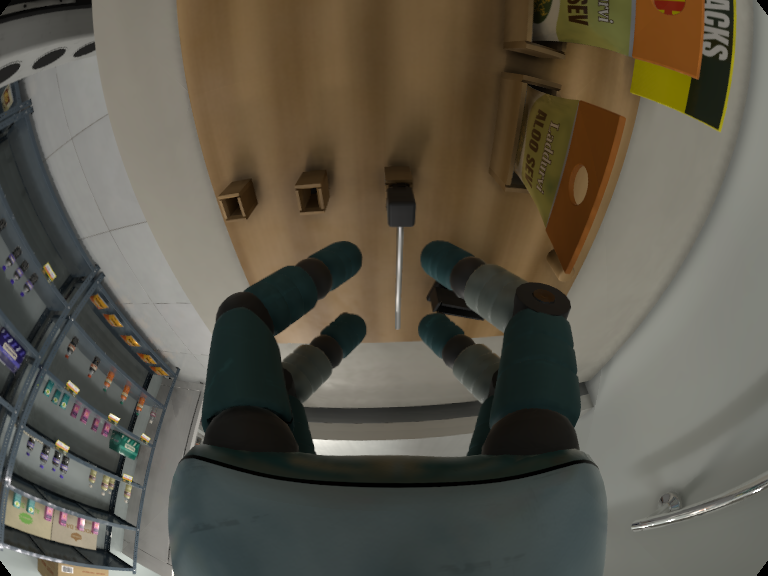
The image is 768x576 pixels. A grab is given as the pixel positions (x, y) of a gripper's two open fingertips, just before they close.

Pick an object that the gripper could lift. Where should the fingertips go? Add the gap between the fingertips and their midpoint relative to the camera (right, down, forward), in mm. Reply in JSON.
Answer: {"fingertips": [[285, 190], [345, 185]], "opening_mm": 38, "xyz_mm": [-42, -61, 162]}

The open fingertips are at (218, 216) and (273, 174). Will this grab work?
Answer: Yes

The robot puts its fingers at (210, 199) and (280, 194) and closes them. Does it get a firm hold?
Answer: Yes

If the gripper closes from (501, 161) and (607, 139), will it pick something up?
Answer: Yes

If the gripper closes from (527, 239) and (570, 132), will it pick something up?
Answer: No

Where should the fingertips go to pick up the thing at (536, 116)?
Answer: [[533, 244], [583, 75]]

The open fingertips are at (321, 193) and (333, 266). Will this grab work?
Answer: No

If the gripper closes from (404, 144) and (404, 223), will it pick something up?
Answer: Yes

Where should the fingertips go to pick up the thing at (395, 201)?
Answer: [[365, 187], [429, 187]]

